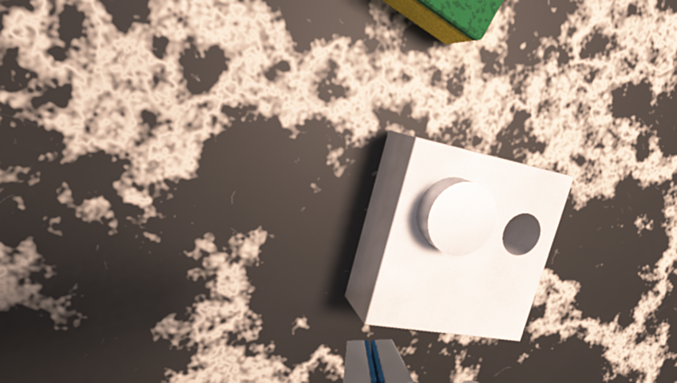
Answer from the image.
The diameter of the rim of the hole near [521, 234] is 2.6 cm.
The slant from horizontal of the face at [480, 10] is 0 degrees.
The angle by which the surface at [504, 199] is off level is 0 degrees.
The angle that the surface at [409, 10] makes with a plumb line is 0 degrees.
